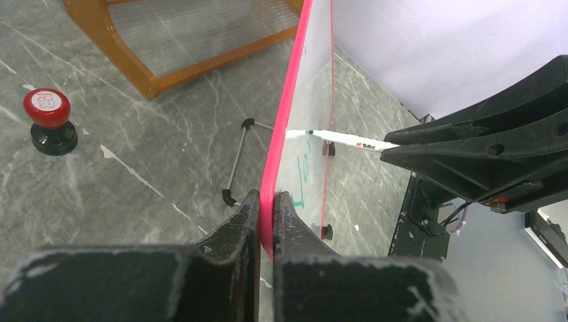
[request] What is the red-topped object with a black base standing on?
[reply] The grey marbled tabletop
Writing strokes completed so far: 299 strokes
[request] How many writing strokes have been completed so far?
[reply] So far, 299 strokes have been completed.
[request] distance camera pixel (208, 49)
[reply] 520 mm
[request] How much distance separates the camera from pixel (418, 241)?
[reply] 543 mm
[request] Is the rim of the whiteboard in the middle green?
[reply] No, it is pink
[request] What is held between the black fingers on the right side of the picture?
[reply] A white marker
